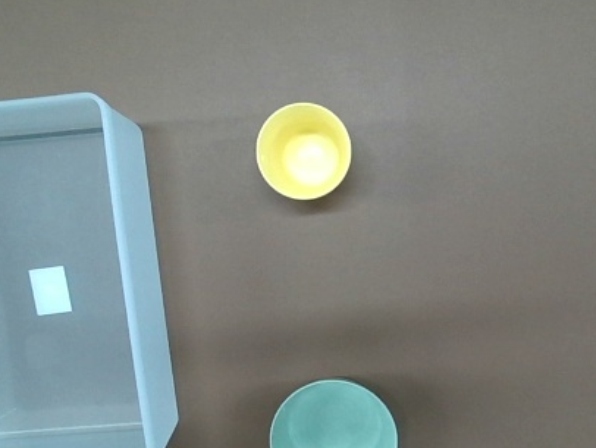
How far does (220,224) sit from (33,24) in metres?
0.252

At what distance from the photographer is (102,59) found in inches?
22.07

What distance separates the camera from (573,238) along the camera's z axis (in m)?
0.530

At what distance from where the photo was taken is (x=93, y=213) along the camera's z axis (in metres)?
0.568

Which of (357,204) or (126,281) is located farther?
(357,204)

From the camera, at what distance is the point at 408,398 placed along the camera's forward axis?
550 mm

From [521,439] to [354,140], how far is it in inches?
13.47

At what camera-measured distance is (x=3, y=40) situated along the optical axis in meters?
0.567

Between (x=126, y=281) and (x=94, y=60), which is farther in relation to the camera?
(x=94, y=60)

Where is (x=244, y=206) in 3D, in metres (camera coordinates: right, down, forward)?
(-0.051, -0.016, 0.556)

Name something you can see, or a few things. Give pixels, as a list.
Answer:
- empty clear plastic bin (143, 290)

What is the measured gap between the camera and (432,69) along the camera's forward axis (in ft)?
1.755

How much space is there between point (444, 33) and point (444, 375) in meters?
0.325

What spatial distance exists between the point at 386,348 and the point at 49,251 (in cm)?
34.5

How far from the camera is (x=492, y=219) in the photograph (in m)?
0.536

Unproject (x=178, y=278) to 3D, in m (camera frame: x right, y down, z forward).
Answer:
(-0.116, 0.054, 0.564)

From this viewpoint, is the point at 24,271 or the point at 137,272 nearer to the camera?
the point at 137,272

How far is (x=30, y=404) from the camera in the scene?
0.582 metres
